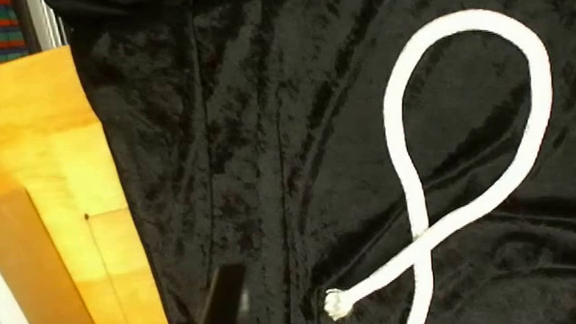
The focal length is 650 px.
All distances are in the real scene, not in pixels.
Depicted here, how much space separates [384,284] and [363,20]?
0.212m

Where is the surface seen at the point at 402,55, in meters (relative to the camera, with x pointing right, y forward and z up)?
(0.086, 0.492, 0.079)

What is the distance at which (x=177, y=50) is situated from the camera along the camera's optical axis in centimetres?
53.1

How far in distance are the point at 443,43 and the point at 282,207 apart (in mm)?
181

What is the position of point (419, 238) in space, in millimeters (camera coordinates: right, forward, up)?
(105, 518, -62)

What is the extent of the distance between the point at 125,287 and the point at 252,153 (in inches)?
7.11

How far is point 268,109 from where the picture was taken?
522 millimetres

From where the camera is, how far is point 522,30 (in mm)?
470

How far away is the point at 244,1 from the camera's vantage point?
0.516 m

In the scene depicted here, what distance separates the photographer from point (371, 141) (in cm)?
51.3

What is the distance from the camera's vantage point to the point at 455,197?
50.7 centimetres

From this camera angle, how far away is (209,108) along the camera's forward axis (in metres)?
0.536

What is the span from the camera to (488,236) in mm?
507

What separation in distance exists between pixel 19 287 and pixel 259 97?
25.0cm

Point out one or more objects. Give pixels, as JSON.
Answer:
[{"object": "white rope", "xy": [539, 88]}]

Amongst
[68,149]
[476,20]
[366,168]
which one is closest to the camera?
[476,20]

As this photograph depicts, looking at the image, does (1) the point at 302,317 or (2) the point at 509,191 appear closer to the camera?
(2) the point at 509,191
